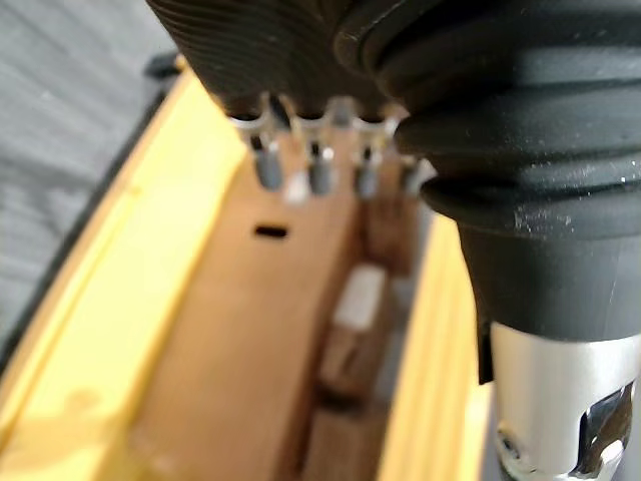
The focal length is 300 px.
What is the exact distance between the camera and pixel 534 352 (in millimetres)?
63

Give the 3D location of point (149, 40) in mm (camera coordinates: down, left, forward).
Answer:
(-444, 386, 648)

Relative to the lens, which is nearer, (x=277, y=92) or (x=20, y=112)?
(x=277, y=92)

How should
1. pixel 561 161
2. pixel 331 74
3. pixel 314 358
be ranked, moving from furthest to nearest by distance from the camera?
1. pixel 314 358
2. pixel 331 74
3. pixel 561 161

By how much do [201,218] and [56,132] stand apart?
11.23 inches

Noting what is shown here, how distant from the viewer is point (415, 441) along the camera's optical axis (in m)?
0.21

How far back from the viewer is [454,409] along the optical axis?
20.2cm

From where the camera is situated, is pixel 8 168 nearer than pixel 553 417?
No

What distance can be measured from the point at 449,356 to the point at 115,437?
565 millimetres

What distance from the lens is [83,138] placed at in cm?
57.5

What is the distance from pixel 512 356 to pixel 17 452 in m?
0.60

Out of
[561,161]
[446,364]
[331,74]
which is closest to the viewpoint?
[561,161]

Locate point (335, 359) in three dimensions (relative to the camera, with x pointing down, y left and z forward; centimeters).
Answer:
(15.1, -0.6, 42.1)

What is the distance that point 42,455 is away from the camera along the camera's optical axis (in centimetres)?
41.1

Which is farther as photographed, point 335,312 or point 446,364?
point 335,312

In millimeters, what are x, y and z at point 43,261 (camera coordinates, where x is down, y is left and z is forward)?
(21, 520, 550)

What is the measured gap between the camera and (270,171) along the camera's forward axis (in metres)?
0.15

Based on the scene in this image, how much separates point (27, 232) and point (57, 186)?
3.69 inches

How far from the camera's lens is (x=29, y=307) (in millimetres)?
541

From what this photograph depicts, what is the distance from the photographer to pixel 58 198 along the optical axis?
55.6 centimetres

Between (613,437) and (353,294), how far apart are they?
380mm

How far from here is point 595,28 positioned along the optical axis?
0.04 m

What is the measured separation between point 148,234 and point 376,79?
0.53 meters
